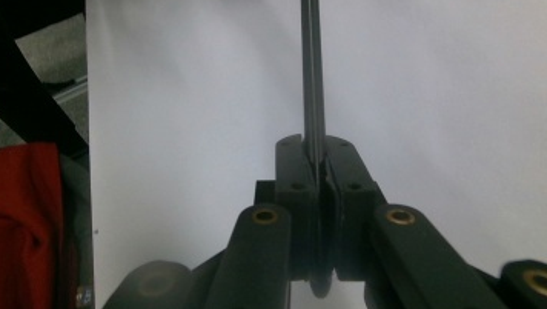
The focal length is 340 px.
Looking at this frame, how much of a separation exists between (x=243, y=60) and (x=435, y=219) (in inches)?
5.88

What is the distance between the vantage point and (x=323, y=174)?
0.296ft

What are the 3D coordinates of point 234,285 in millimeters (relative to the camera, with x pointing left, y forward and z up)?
(6, 53, -21)

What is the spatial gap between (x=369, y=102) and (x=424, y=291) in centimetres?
14.5

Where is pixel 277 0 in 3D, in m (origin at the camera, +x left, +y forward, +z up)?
(-0.003, 0.245, 0.115)

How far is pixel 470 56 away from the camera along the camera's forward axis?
0.601 feet

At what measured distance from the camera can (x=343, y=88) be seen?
0.629 ft

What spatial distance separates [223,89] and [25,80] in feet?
1.037

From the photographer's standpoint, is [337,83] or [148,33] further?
[148,33]

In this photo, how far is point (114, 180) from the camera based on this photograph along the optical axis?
0.641ft

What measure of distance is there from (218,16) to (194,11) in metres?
0.025

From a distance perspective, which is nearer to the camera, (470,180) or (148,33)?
(470,180)

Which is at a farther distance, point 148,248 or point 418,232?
point 148,248

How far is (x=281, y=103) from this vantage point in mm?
196

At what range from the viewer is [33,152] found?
315 mm

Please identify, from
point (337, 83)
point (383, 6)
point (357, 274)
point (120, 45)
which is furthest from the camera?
point (120, 45)

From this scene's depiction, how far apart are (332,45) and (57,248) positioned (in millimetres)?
237

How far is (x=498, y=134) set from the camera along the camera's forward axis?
158 mm

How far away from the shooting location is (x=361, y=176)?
8.1 cm

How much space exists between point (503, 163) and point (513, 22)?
9.7cm

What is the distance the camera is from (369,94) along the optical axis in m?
0.186

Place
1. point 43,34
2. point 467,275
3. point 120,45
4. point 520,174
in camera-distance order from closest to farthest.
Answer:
point 467,275 → point 520,174 → point 120,45 → point 43,34

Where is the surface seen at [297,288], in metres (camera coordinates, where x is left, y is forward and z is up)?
(-0.010, 0.138, -0.054)
